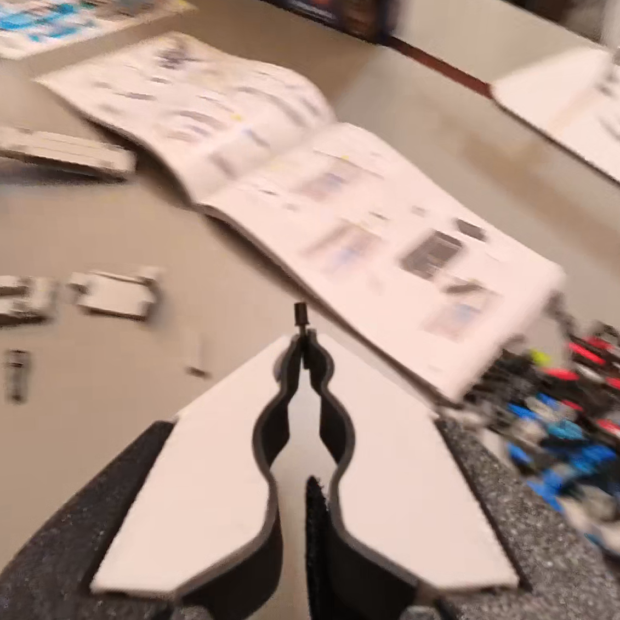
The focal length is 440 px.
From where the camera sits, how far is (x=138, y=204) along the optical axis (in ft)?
0.93

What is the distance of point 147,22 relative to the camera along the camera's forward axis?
16.73 inches

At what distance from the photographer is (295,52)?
16.42 inches

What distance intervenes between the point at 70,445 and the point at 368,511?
164 millimetres

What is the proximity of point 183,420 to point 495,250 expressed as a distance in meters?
0.24

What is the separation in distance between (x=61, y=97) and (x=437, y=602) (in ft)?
1.29

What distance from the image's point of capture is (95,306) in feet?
0.75

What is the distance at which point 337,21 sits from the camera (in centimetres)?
44.4

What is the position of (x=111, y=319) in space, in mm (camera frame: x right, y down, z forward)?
(-102, 8, 229)

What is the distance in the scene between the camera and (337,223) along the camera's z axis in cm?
27.2

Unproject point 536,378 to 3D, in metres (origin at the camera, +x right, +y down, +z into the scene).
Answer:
(0.116, 0.038, 0.223)

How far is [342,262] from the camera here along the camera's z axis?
0.26 m

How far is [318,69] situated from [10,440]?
359mm

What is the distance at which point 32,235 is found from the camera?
0.856 ft

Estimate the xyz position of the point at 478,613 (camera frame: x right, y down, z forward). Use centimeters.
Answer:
(2.3, 4.2, 5.4)

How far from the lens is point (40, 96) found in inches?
13.58
